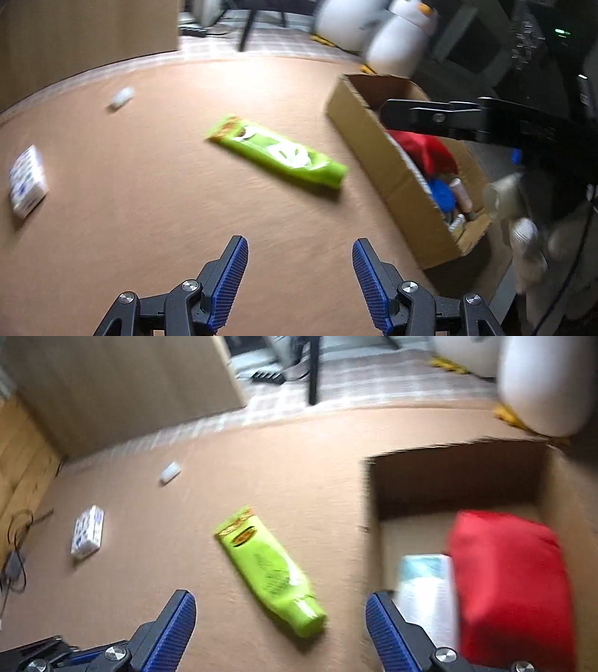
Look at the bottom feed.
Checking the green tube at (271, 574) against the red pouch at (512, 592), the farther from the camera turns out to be the green tube.
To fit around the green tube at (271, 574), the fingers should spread 4.5 cm.
